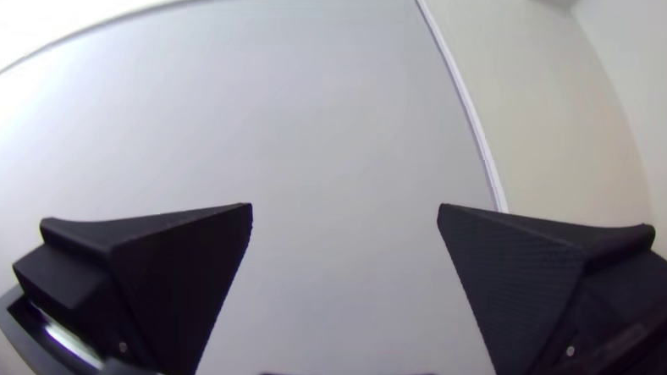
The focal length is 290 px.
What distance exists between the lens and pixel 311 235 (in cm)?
47.1

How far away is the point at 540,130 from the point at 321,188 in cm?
57.1

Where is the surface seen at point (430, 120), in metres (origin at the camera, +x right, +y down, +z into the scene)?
(0.195, -0.131, 0.551)

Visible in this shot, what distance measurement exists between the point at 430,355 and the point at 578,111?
812 millimetres

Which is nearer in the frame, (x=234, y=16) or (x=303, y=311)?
(x=303, y=311)

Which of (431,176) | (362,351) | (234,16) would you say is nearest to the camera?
(362,351)

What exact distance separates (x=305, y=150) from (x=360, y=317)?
0.301 meters

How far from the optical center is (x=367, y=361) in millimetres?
425

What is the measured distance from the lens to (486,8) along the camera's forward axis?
707 millimetres

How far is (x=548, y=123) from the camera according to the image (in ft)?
1.986

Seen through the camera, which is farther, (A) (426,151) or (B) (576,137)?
(B) (576,137)

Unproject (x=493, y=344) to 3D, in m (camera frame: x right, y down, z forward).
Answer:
(0.047, 0.052, 0.071)

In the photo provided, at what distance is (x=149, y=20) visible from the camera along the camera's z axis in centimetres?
55.1

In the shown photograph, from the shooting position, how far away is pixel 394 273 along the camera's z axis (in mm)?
468

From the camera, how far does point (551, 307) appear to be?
47mm

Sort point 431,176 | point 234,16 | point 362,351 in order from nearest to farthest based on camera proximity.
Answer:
point 362,351, point 431,176, point 234,16

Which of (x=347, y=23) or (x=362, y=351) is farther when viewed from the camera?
(x=347, y=23)

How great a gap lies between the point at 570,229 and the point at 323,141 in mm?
480

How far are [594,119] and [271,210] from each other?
3.269 ft

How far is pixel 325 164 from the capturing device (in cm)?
50.4

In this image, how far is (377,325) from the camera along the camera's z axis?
1.453 ft

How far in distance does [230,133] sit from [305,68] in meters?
0.202

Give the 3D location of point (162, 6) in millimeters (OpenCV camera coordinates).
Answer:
(-465, -448, 557)
